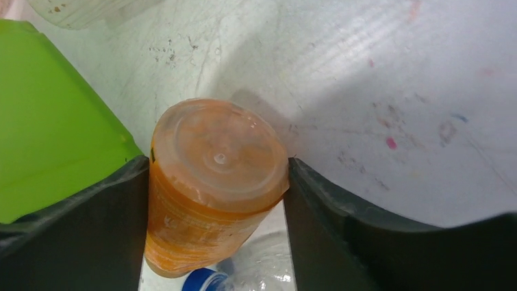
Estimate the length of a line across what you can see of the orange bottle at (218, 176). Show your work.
True size ~ 7.4 cm
Edges: (214, 263), (223, 101)
Size in pixels = sqrt((223 - 214)**2 + (263 - 101)**2) = 162 px
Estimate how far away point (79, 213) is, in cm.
7.8
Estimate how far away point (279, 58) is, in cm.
14.8
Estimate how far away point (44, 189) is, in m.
0.168
